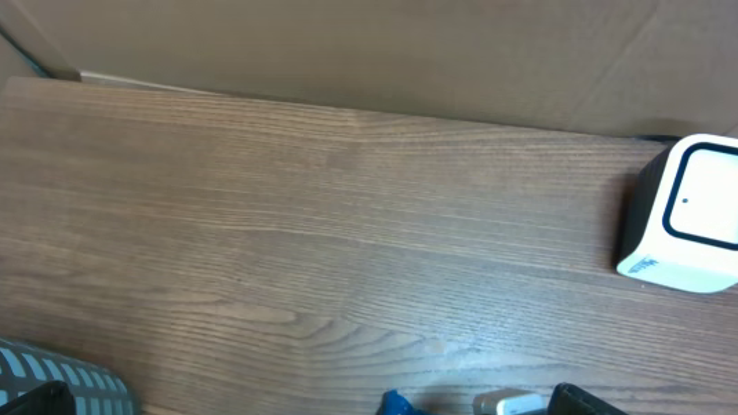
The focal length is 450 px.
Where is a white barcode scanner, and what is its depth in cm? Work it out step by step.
Location: (684, 221)
Endpoints: (677, 289), (705, 134)
Size in pixels = sqrt((705 - 677)**2 + (289 - 134)**2) = 158 px
Real size ~ 14.4 cm
Distance = focal length * real size / size in pixels = 450 * 14.4 / 158 = 41.0 cm
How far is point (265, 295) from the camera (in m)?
0.489
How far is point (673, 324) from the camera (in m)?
0.429
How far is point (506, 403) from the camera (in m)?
0.293
